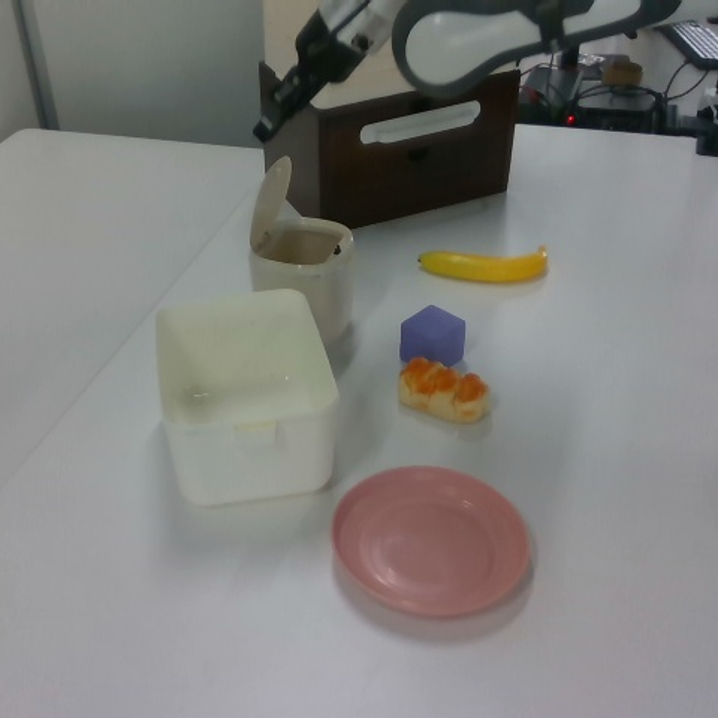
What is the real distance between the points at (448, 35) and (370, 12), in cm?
13.4
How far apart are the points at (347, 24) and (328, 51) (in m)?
0.042
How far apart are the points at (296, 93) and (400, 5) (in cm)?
15.6
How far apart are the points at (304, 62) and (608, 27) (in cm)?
33.5
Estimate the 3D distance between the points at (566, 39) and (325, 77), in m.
0.284
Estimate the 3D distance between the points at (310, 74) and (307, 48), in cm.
2.8
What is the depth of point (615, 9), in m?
0.803
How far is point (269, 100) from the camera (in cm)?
104.5
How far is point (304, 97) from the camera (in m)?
1.064
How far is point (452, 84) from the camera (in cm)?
87.8
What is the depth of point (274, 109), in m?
1.052
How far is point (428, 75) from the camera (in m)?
0.875
